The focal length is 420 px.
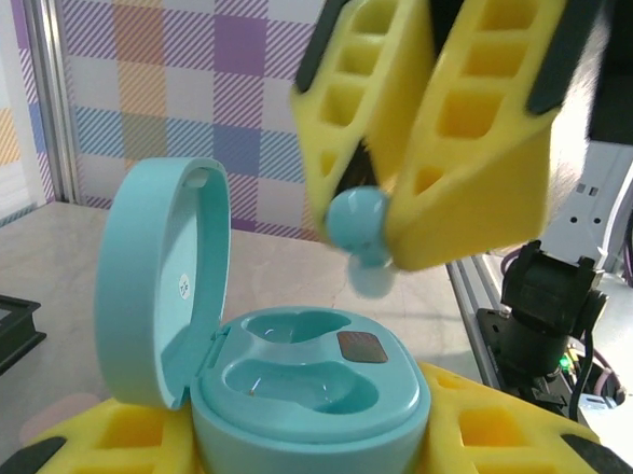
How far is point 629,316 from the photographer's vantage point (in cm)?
61.9

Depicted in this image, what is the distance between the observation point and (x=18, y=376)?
0.39 m

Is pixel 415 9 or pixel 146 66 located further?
pixel 146 66

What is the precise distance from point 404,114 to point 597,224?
36.9 cm

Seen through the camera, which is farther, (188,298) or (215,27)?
(215,27)

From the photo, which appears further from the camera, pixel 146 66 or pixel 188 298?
pixel 146 66

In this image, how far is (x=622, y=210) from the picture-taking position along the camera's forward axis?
0.39 meters

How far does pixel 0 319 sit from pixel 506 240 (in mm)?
474

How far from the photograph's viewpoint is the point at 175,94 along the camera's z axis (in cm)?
73.4

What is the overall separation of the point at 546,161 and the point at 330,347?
51 millimetres

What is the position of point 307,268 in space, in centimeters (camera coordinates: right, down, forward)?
(-1.3, 4.8, 63.9)

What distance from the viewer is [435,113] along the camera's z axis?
0.08 m

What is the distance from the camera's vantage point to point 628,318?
0.61 meters

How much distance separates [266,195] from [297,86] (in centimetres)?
69.1

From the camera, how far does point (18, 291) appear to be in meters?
0.51

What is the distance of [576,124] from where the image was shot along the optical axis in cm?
8.3

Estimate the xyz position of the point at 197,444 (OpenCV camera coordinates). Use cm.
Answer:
(-1.7, 3.0, 6.2)

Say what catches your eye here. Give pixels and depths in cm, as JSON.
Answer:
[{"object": "open case", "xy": [303, 387], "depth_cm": 7.1}]
